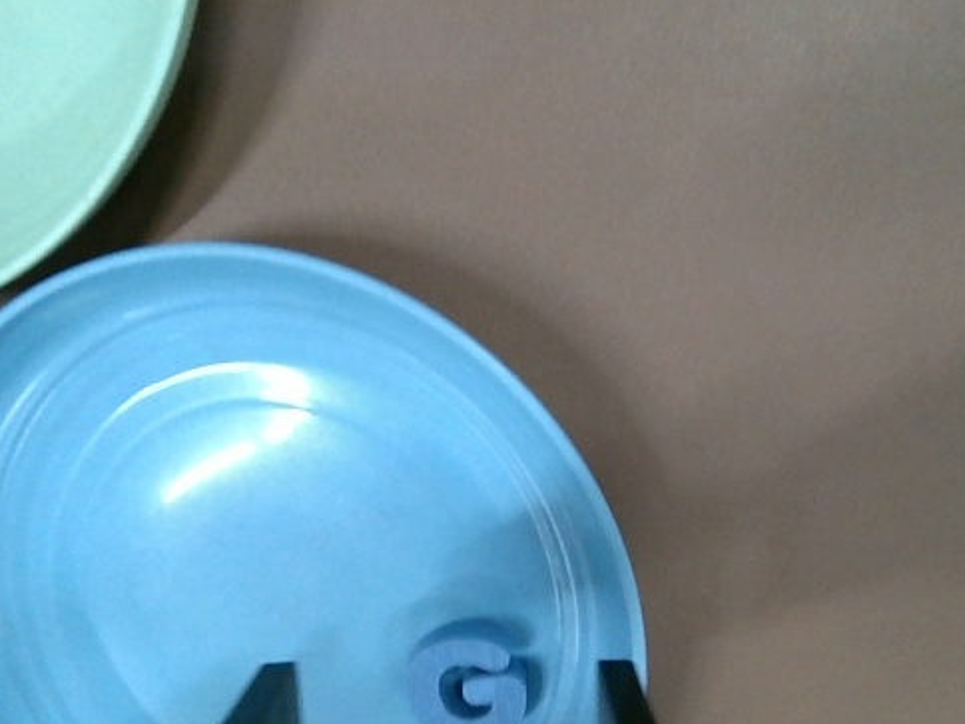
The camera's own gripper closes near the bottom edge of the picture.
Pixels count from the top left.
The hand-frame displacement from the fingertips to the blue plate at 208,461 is 6.7 centimetres left, 4.1 centimetres up and 4.8 centimetres forward.
